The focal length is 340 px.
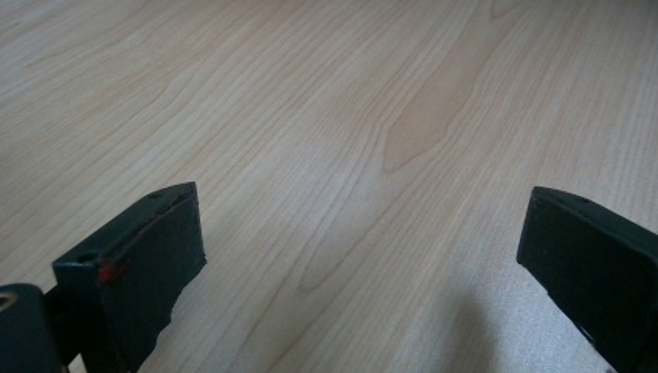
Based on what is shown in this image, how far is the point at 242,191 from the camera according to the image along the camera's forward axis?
142mm

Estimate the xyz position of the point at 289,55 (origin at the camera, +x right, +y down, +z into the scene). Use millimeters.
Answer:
(-23, -75, 191)

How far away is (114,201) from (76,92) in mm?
89

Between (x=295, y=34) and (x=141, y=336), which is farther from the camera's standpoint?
(x=295, y=34)

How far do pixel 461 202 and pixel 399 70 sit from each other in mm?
82

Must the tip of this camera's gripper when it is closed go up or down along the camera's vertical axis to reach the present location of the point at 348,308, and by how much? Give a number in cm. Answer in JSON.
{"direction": "down", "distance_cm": 3.3}

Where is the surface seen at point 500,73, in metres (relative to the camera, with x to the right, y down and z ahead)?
(0.087, -0.057, 0.169)

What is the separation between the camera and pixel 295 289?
117 mm

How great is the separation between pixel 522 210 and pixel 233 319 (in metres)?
0.112

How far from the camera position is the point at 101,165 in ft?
0.513

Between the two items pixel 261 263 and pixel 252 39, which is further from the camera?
pixel 252 39

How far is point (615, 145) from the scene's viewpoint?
0.140 meters

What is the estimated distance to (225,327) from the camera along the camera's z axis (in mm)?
112

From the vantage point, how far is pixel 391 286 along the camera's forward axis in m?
0.115

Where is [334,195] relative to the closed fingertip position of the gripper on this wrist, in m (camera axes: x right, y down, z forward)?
(-0.007, -0.004, 0.024)

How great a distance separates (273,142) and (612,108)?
0.508ft

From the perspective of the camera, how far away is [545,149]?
14.2 cm

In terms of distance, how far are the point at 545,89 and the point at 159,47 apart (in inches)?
8.55

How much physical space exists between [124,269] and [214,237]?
2.78 inches

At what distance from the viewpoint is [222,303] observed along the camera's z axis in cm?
11.6

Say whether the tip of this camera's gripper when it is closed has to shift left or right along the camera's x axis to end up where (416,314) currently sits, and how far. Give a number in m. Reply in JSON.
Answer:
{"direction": "right", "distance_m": 0.019}

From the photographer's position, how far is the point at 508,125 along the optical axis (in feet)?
0.494

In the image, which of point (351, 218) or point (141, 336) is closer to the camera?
point (141, 336)

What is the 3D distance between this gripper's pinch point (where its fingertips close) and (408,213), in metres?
0.027

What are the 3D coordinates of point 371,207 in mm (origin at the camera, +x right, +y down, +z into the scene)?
(17, 8, 133)

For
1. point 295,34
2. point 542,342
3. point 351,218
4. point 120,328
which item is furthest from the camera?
point 295,34

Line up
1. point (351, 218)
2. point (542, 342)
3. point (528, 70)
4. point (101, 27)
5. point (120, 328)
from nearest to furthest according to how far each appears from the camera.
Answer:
point (120, 328), point (542, 342), point (351, 218), point (528, 70), point (101, 27)
